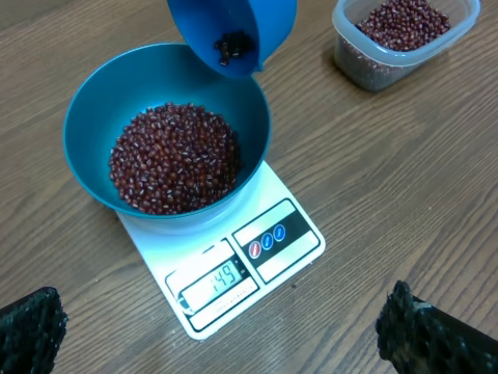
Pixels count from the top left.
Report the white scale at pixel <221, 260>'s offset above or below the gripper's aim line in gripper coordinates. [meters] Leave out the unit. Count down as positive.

0.122

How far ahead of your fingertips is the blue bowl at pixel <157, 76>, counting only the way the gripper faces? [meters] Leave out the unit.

0.269

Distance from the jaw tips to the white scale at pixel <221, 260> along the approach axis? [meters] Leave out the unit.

0.178

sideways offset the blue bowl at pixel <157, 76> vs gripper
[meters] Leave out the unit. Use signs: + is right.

-0.069

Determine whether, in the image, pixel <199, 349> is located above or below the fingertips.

Below

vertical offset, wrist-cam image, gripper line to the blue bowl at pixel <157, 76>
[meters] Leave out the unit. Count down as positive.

-0.026

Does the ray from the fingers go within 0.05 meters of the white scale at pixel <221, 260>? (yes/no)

No

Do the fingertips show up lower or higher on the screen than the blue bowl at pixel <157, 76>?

Lower

